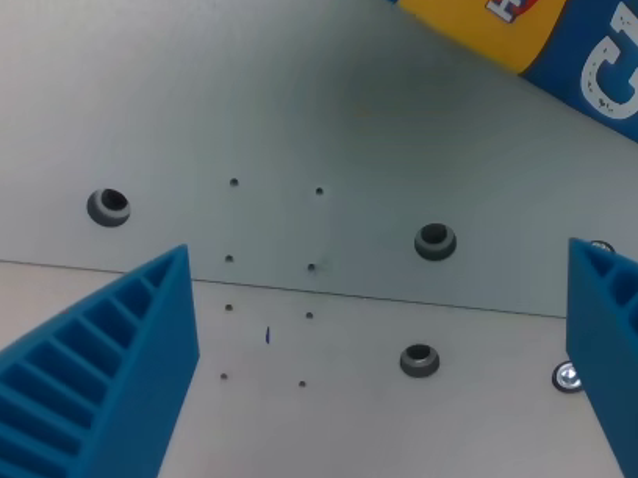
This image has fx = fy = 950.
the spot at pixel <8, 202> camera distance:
406 millimeters
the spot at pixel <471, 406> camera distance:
440 millimeters
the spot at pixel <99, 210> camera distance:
406 millimeters
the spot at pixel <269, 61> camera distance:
375 millimeters
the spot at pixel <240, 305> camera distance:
421 millimeters
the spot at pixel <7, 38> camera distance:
376 millimeters
